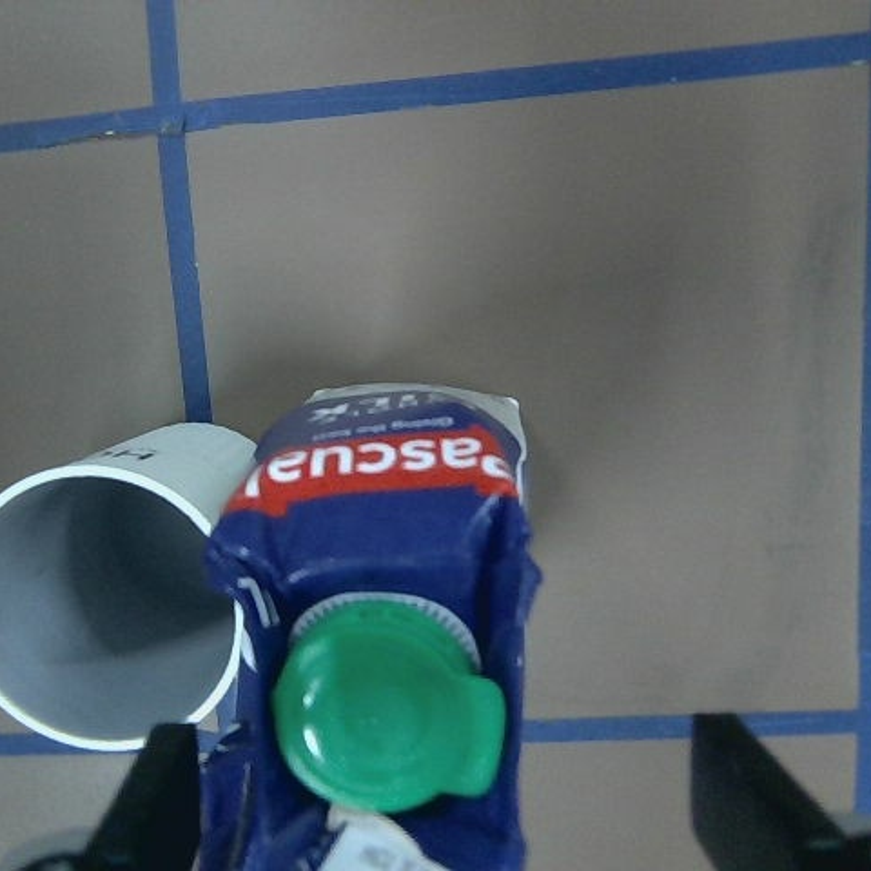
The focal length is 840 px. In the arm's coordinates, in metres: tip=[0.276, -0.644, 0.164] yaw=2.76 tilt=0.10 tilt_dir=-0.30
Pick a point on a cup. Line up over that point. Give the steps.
Cup: pixel (86, 621)
Spot straight below the gripper: (441, 745)
Offset right in the image: about -0.124 m
Offset up in the image: about -0.015 m, ignoring height (the point only appears above the landing spot because of the viewpoint)
Image right, in the arm's axes = (cos(yaw), sin(yaw)) = (cos(2.76), sin(2.76)) = (-0.928, 0.372)
Image up, in the arm's axes = (-sin(yaw), cos(yaw)) = (-0.372, -0.928)
Move = offset right * image right + offset up * image up = -0.124 * (-0.928, 0.372) + (-0.015) * (-0.372, -0.928) = (0.121, -0.032) m
Target = tip + move = (0.276, -0.644) + (0.121, -0.032) = (0.397, -0.676) m
Distance to move = sqrt(0.121^2 + (-0.032)^2) = 0.125 m
Already lined up (within 0.02 m)? 0.125 >= 0.02, so no
